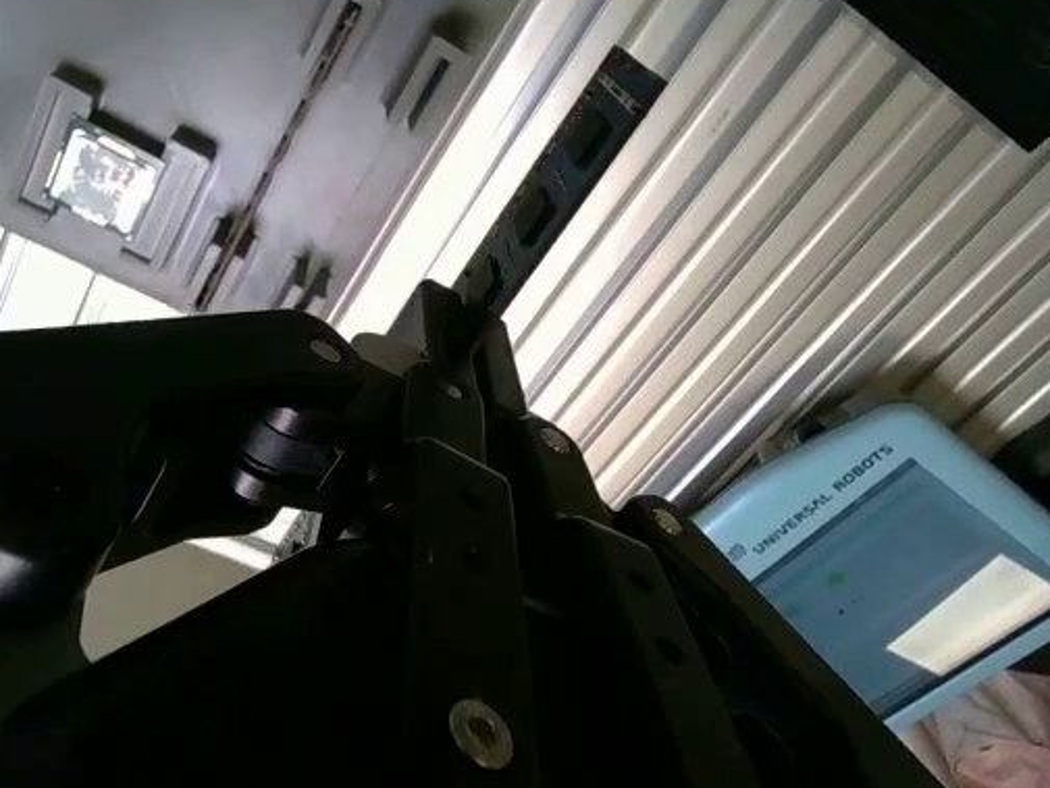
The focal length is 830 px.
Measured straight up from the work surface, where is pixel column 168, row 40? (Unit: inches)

0 in

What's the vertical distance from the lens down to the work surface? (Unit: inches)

13 in

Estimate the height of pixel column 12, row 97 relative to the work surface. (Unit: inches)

0 in

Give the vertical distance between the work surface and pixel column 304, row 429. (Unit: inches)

9 in

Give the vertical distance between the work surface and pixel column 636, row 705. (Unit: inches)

11 in

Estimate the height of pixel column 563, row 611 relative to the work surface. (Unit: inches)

10 in

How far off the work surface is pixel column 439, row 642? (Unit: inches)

11 in

